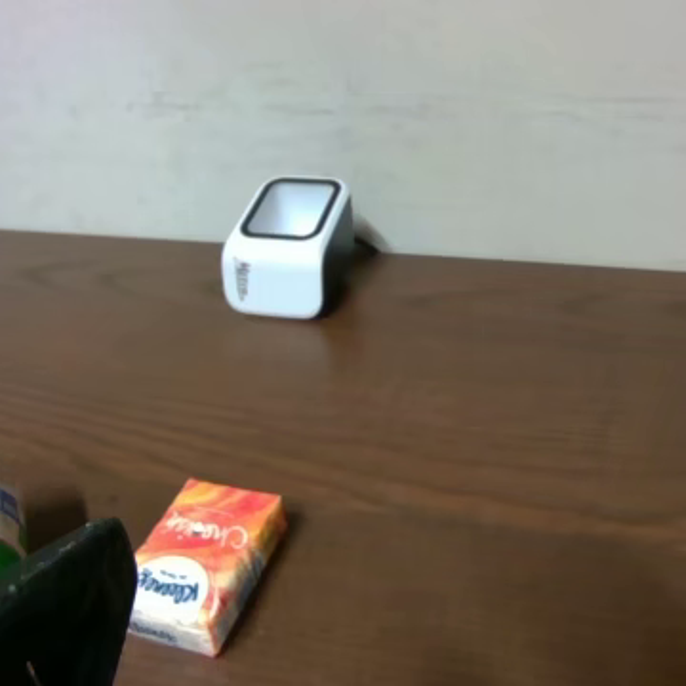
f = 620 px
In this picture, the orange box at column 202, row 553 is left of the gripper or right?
left
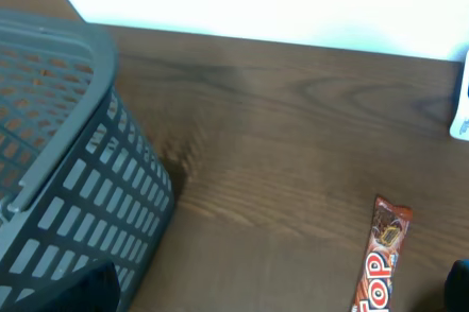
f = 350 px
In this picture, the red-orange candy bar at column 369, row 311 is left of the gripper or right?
right
